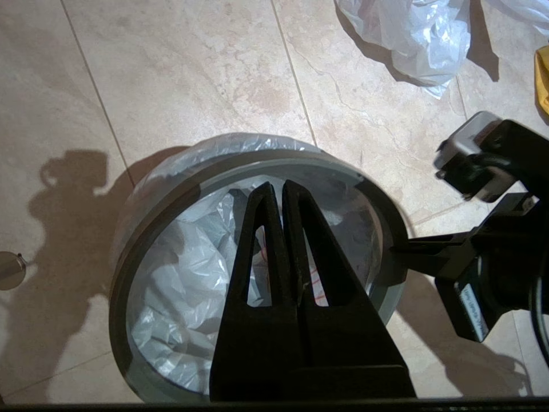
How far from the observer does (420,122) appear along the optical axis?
689 mm

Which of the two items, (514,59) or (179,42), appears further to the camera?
(514,59)

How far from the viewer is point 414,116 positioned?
2.247 ft

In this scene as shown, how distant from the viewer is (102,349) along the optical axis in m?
0.57

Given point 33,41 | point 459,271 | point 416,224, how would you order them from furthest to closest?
point 416,224 > point 33,41 > point 459,271

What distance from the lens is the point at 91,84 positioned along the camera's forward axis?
533mm

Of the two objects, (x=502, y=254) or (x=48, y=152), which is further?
(x=48, y=152)

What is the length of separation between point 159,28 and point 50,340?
0.51 meters

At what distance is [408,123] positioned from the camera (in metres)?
0.68

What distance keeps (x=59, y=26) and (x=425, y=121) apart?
615 millimetres

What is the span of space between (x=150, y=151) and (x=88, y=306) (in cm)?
26.2

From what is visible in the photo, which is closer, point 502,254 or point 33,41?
point 502,254

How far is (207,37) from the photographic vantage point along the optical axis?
572 millimetres

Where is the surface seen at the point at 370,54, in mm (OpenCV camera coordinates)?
(163, -258, 651)

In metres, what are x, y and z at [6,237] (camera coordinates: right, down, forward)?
(-0.402, 0.048, 0.523)

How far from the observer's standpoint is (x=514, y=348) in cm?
80.0

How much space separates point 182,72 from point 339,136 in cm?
28.0

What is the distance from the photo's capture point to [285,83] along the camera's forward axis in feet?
2.01

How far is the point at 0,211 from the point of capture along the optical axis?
51.8 cm

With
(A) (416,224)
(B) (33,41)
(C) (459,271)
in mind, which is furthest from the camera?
(A) (416,224)

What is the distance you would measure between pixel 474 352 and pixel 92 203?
2.549ft

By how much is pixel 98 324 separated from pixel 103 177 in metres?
0.23

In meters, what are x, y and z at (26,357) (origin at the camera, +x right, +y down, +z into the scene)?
(-0.387, 0.237, 0.542)
